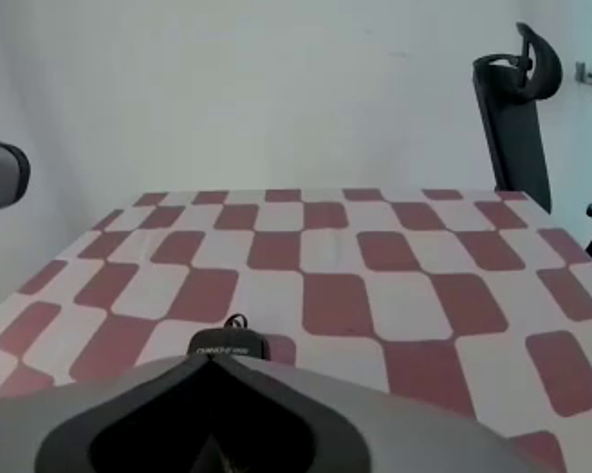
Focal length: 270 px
(1) What distance separates pixel column 105, row 156 from the camera?
Solution: I'd say 98.6 centimeters.
(2) Say which is more distant from the camera: pixel column 17, row 49 or the phone located at column 224, row 342.
Solution: Pixel column 17, row 49 sits farther back.
(3) Of pixel column 277, row 141 and pixel column 342, row 56, which sits deeper in the scene?
Solution: Probably pixel column 277, row 141.
